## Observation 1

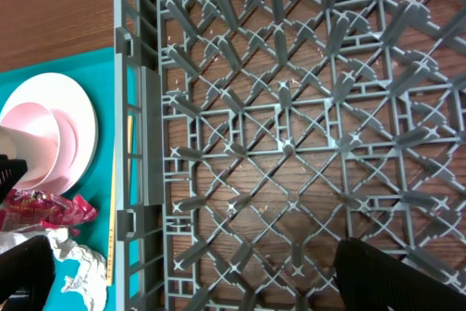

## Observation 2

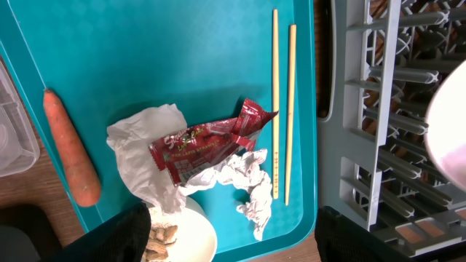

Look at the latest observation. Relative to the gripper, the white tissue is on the left.
